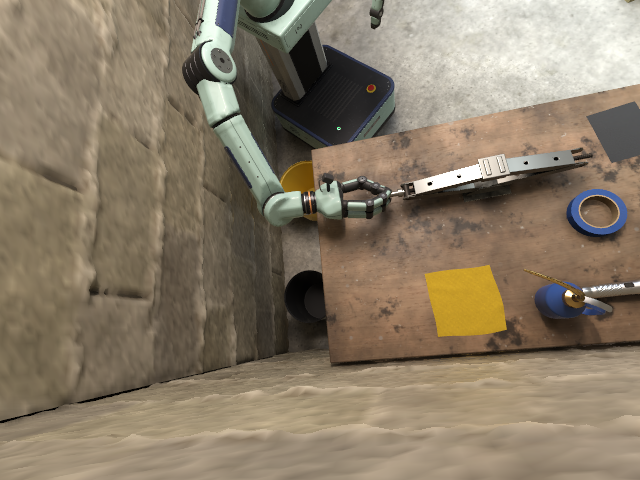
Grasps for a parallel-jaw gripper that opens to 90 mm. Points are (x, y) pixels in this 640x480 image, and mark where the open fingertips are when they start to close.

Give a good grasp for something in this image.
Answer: [[585, 318], [599, 293]]

